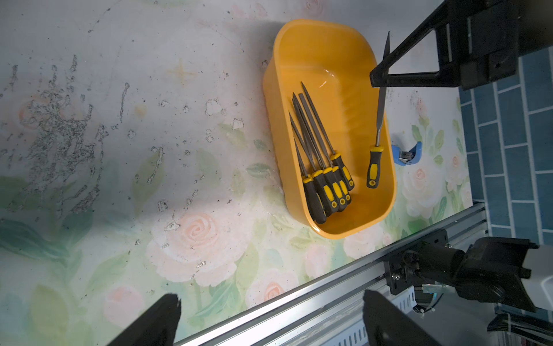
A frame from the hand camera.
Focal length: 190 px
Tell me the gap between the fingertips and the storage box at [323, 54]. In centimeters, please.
From the end effector fingertips to the storage box at [323, 54] it is 29.3cm.
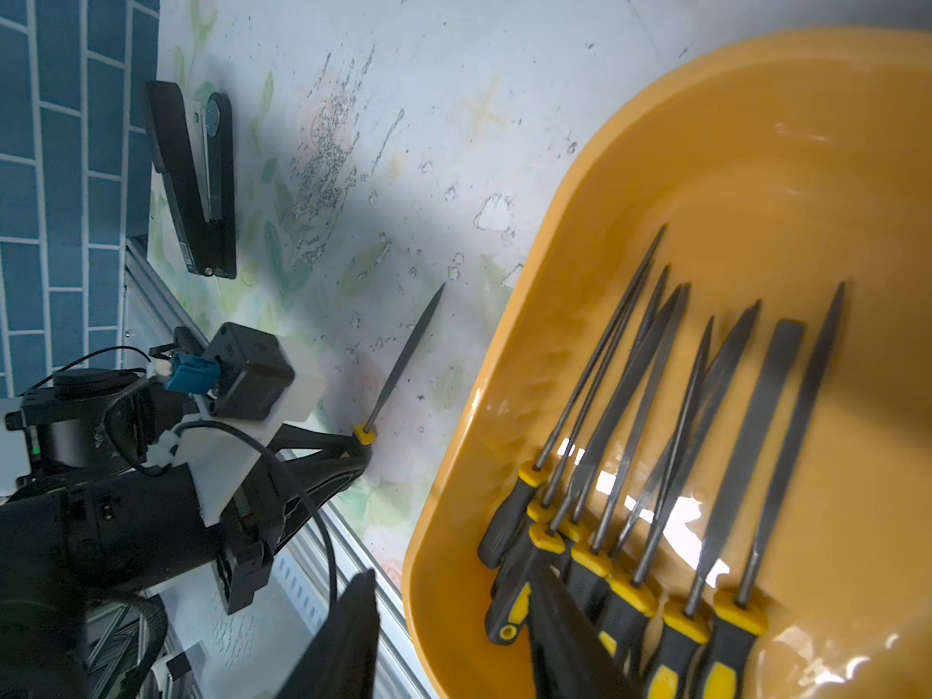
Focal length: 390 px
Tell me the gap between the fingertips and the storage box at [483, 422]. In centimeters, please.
From the end effector fingertips to the storage box at [483, 422] it is 7.0cm.
